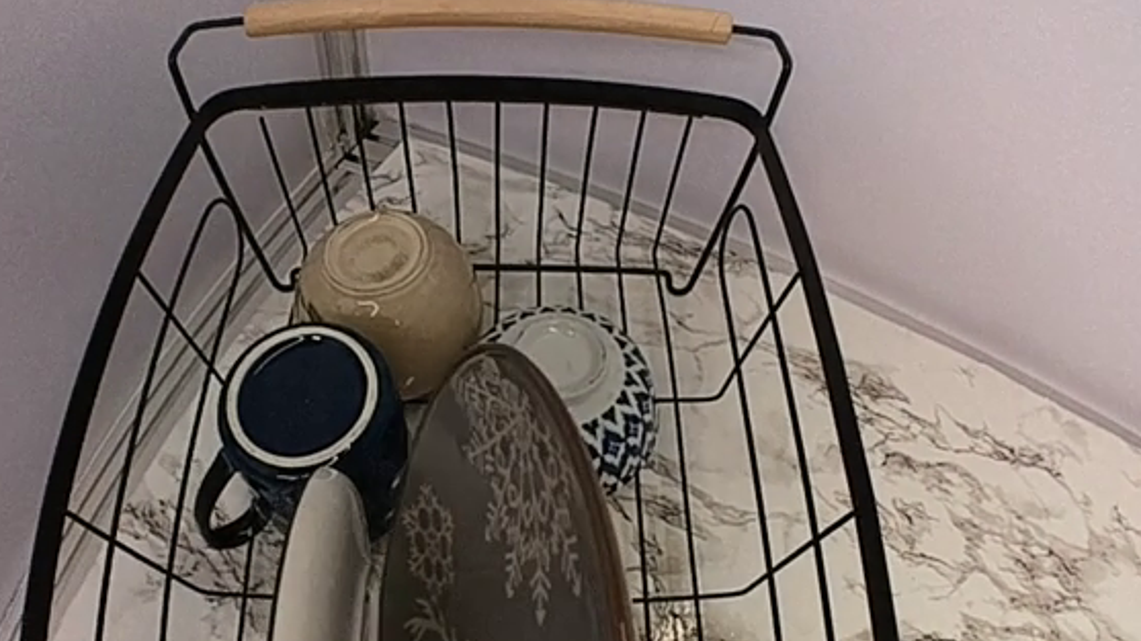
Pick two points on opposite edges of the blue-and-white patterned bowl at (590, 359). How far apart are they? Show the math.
Physical size ≈ 9.7 cm
Edges: (536, 307), (648, 453)
Size in the image = sqrt((648 - 536)^2 + (453 - 307)^2) = 184 px
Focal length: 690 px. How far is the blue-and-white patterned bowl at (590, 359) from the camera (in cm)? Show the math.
Distance from the camera = focal length * physical size / size in the image = 690 * 9.7 / 184 = 36.4 cm
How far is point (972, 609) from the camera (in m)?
0.399
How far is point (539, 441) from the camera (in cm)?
12.9
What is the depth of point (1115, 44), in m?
0.283
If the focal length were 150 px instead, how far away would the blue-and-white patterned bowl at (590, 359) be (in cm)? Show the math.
Distance from the camera = focal length * physical size / size in the image = 150 * 9.7 / 184 = 7.9 cm
